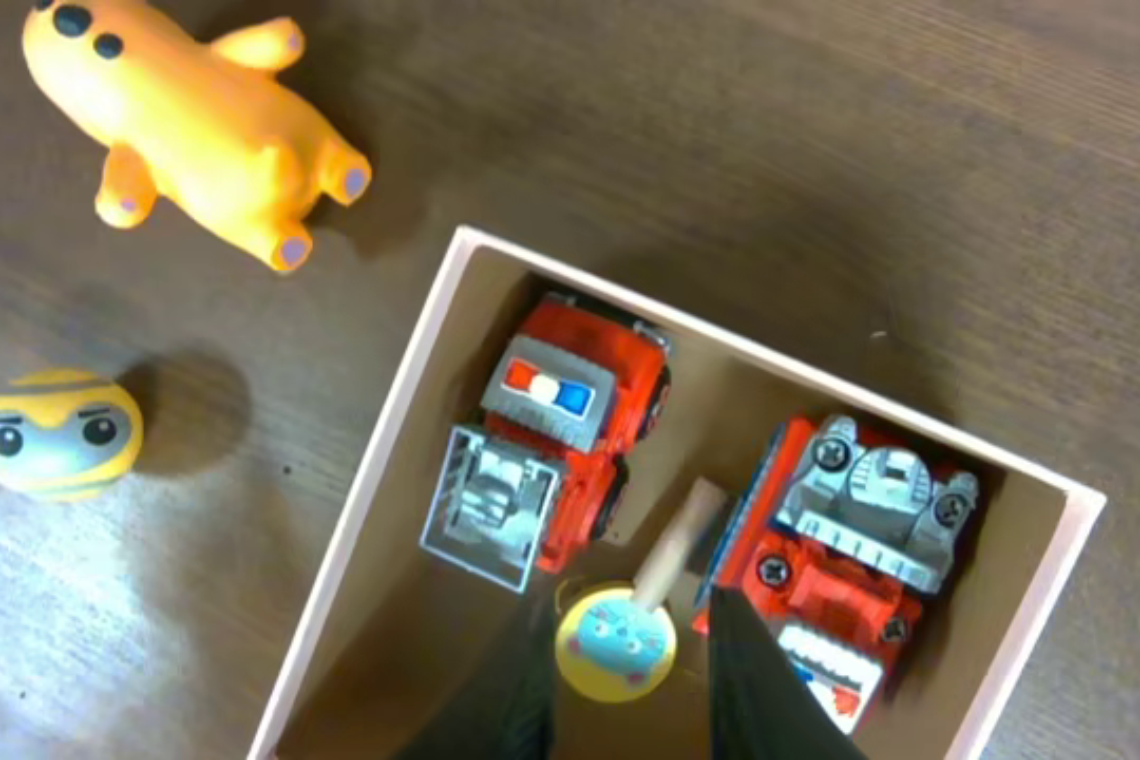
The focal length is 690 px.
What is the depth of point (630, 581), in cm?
29.0
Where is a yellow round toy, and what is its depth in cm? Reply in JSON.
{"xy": [60, 423], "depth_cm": 28.5}
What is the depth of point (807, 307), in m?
0.282
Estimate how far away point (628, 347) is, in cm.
25.0
